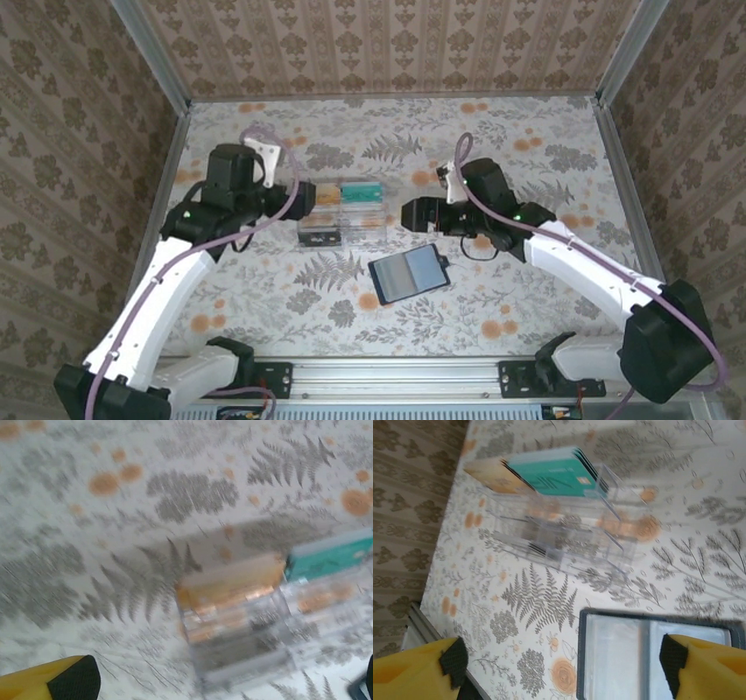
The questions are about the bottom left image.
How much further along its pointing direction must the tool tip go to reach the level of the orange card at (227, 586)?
135 mm
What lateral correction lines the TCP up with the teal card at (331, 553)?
right: 93 mm
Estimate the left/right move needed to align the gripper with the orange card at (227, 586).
left: 1 mm
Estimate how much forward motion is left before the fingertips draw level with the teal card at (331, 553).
161 mm
